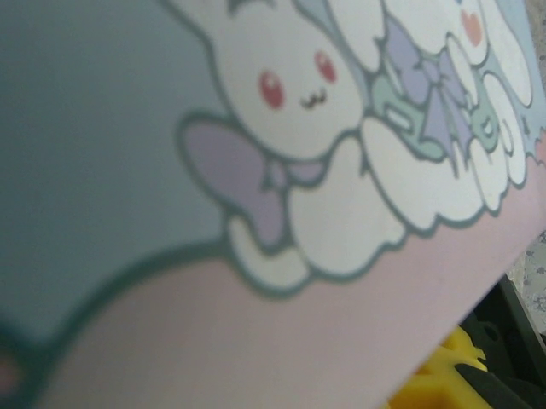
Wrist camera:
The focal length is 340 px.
**Question:** I need the actual distance from pixel (519, 276) to pixel (491, 316), not the on-screen one.
(A) 230 millimetres (B) 483 millimetres (C) 110 millimetres
**Answer:** B

**Question:** Depth reading at pixel (491, 316)?
(A) 74 millimetres (B) 128 millimetres
**Answer:** B

**Question:** Estimate how far from the lens pixel (462, 383) is.
(A) 38 millimetres (B) 57 millimetres (C) 25 millimetres
**Answer:** B

**Question:** Can you tell how far pixel (469, 396) is from the camera?
(A) 77 millimetres (B) 54 millimetres (C) 111 millimetres (D) 159 millimetres
**Answer:** B

**Question:** Quick one: depth of pixel (484, 308)?
(A) 274 millimetres (B) 131 millimetres (C) 1195 millimetres (D) 572 millimetres
**Answer:** B

**Question:** What's the distance from my viewpoint to pixel (519, 276)?
(A) 317 millimetres (B) 1317 millimetres (C) 819 millimetres (D) 509 millimetres
**Answer:** D

**Question:** What's the distance between pixel (462, 383) and pixel (484, 308)?
(A) 50 millimetres (B) 91 millimetres
**Answer:** B

